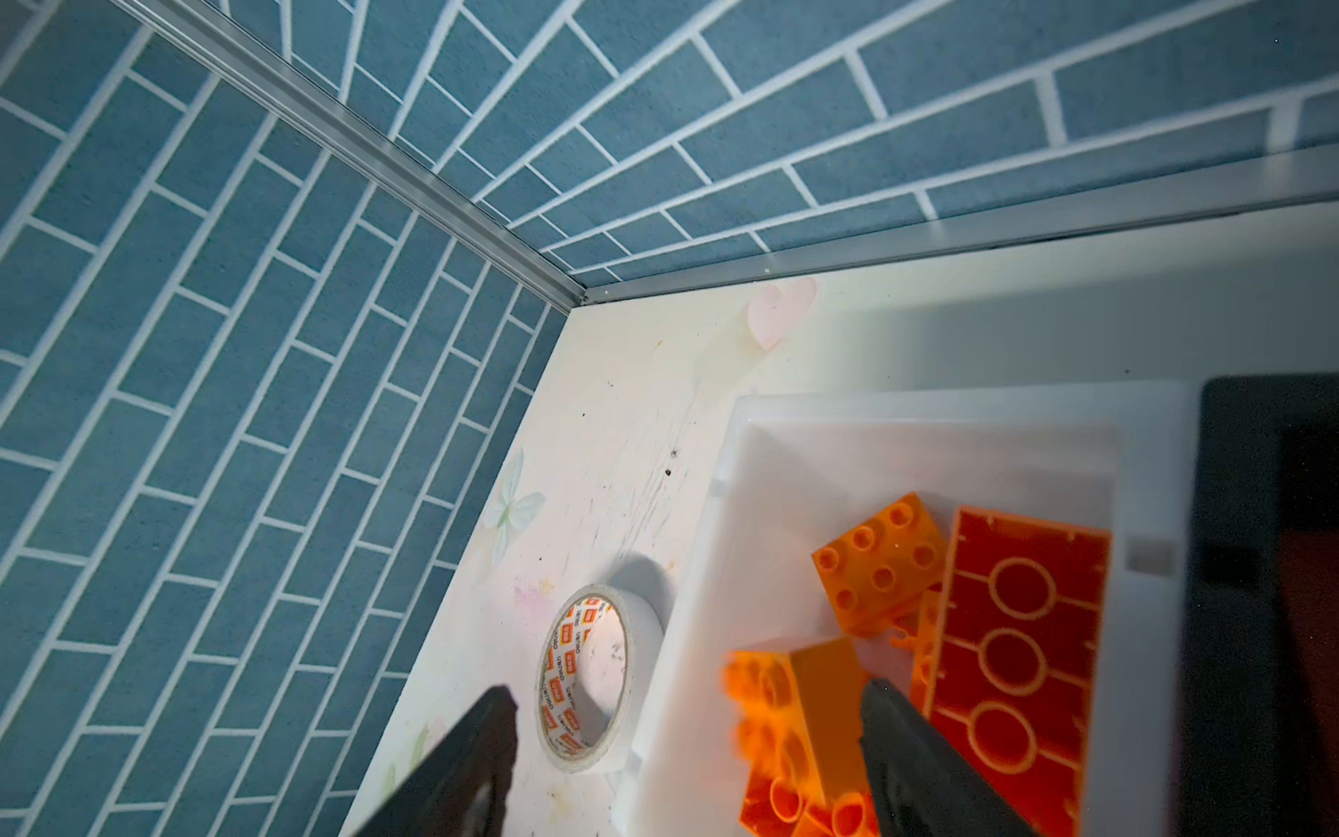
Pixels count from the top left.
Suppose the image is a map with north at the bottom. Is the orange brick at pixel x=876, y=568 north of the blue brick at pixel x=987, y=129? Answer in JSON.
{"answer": "yes"}
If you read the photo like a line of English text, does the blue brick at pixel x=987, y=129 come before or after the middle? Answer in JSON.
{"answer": "after"}
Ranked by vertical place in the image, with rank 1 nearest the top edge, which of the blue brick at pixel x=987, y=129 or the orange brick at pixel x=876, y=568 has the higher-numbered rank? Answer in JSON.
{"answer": "the orange brick"}
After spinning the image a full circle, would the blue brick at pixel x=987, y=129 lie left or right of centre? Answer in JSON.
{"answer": "right"}
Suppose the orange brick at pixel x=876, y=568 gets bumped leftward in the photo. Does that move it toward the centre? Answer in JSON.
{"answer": "yes"}
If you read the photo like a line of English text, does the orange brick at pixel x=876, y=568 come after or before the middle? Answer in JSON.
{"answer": "after"}
